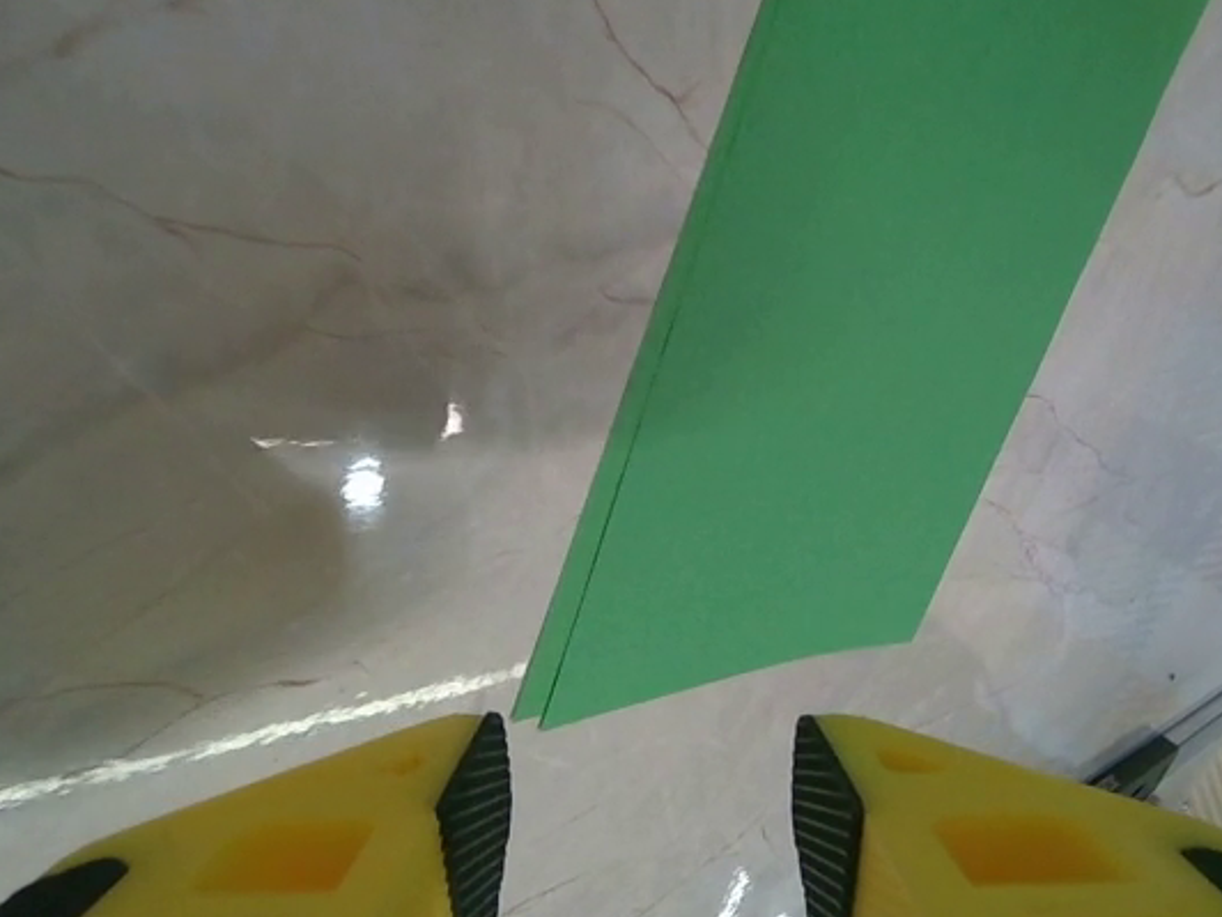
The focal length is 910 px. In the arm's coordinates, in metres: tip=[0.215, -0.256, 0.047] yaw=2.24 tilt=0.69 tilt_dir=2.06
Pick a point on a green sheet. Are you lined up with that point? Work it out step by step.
Green sheet: pixel (972, 26)
Where the gripper would land if lowered straight down: (492, 598)
Gap right in the image ≈ 0.077 m
Gap up in the image ≈ 0.059 m
Image right, in the arm's axes = (cos(yaw), sin(yaw)) = (cos(2.24), sin(2.24)) = (-0.620, 0.784)
Image up, in the arm's axes = (-sin(yaw), cos(yaw)) = (-0.784, -0.620)
Move = gap right * image right + gap up * image up = 0.077 * (-0.620, 0.784) + 0.059 * (-0.784, -0.620) = (-0.094, 0.024) m
Goal = tip + move = (0.215, -0.256) + (-0.094, 0.024) = (0.121, -0.232) m
Length of the move = sqrt((-0.094)^2 + 0.024^2) = 0.097 m
Lined up (within 0.02 m)? 0.097 >= 0.02, so no
